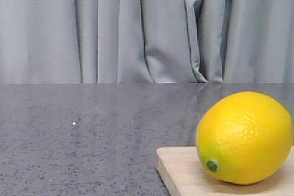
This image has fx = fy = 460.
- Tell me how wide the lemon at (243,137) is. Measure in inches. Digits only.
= 2.8
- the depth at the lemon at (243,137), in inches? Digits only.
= 12.9
